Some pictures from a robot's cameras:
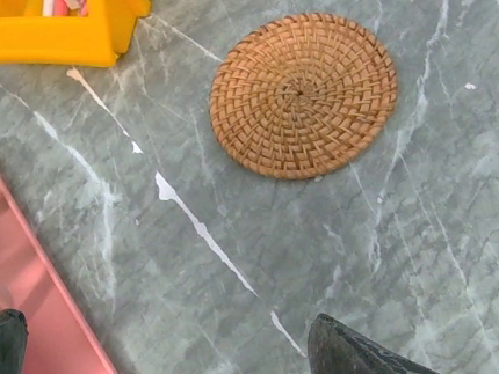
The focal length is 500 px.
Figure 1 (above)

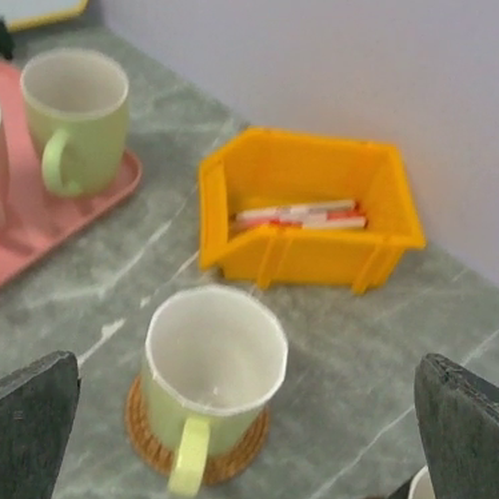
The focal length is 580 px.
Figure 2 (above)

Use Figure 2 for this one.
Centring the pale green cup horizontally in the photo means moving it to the right.
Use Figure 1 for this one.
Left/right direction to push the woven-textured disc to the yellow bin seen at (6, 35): left.
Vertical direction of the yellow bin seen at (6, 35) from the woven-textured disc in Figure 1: up
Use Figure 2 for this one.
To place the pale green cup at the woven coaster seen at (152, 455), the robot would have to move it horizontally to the right in the image.
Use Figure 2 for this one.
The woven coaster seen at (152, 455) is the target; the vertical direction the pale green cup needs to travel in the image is down.
